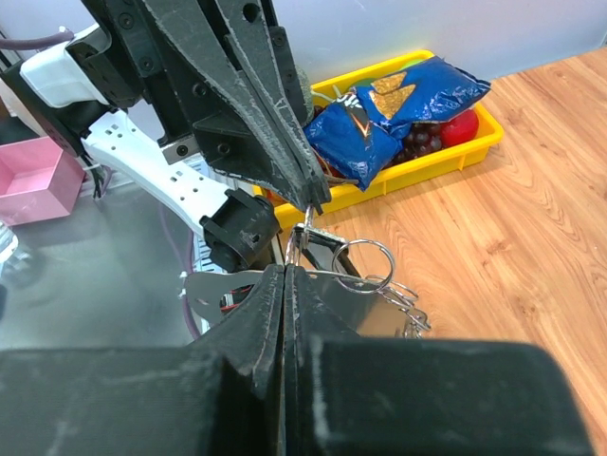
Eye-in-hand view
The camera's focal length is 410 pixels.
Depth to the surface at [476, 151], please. 61.3 cm
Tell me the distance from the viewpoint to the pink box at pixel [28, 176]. 77.8 cm
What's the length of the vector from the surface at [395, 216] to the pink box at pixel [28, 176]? 70.7 cm
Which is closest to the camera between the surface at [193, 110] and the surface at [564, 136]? The surface at [193, 110]
